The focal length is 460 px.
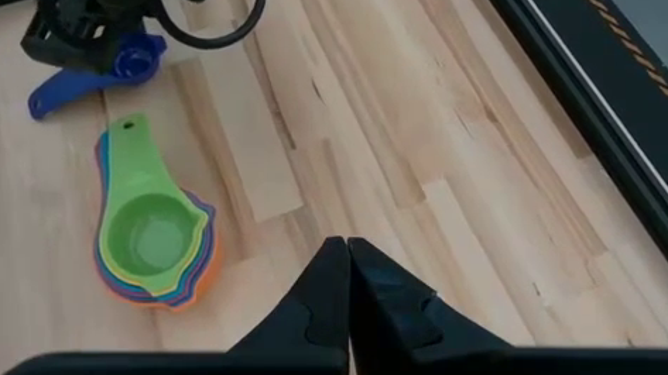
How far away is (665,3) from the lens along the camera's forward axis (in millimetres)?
1586

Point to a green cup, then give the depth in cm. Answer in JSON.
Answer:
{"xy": [156, 237], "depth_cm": 30.8}

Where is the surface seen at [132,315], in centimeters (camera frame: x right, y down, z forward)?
(-15.2, 9.6, 33.7)

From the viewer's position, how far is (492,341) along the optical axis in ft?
0.211

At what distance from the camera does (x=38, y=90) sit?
383mm

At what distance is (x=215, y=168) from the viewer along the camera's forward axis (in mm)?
385

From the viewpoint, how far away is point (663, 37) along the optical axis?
5.028ft

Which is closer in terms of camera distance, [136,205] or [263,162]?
[136,205]

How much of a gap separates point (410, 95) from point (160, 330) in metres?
0.289

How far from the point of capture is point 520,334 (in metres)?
0.353

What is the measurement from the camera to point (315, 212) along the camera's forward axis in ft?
1.236

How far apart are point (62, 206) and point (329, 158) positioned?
0.738 ft

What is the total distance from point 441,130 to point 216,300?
23.8 cm

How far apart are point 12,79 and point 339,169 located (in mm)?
315

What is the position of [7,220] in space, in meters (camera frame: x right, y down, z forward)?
(-0.265, 0.027, 0.356)

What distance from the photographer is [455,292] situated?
1.184ft

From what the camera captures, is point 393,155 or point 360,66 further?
point 360,66

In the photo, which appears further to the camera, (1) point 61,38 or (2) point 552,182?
(2) point 552,182
